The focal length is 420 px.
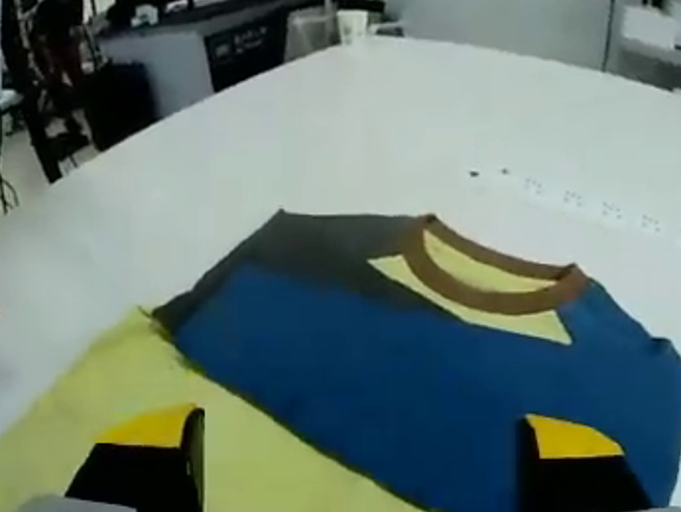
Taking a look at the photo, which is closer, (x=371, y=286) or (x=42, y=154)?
(x=371, y=286)

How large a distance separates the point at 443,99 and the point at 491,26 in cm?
206.3

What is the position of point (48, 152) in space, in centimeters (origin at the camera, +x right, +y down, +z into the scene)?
(-57.9, -19.1, 65.6)

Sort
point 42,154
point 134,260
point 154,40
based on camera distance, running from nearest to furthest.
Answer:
point 134,260, point 42,154, point 154,40

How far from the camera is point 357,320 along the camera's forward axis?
0.857 feet

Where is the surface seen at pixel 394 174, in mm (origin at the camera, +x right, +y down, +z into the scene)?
(54, -80, 404)

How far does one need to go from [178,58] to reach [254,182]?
1.96m

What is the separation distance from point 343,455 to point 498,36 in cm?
257.4

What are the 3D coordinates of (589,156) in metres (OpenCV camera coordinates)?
(0.293, -0.113, 0.418)

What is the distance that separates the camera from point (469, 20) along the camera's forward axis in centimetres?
216.0

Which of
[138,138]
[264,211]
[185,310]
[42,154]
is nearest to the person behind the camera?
[185,310]

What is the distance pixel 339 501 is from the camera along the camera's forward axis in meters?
0.18

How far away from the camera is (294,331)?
0.26 meters

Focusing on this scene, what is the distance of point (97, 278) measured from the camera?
315mm

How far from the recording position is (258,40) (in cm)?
206.0

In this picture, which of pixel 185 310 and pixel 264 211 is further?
pixel 264 211

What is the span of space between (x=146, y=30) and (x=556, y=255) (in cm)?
241.2

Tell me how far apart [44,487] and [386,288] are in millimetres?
263

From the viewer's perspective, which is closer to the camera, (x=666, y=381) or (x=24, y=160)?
(x=666, y=381)

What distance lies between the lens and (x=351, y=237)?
0.33 meters

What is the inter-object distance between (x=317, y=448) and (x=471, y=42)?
260.2 cm

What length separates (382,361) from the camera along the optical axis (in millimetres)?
236

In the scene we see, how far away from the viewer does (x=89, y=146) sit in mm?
2571
